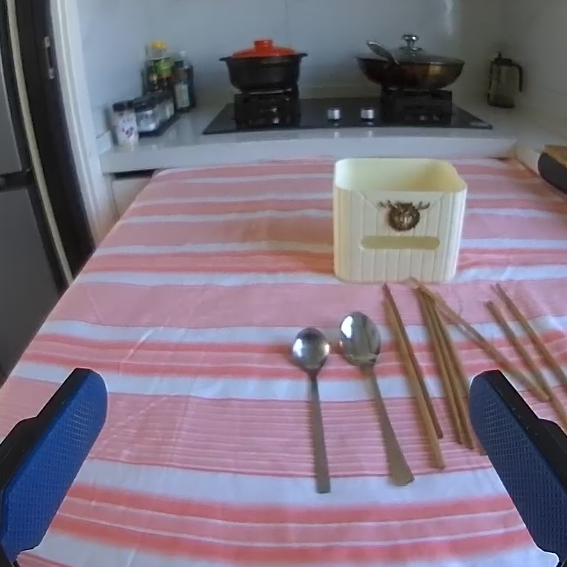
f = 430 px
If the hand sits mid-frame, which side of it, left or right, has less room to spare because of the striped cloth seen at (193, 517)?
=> left
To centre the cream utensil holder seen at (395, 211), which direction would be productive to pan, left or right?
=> right
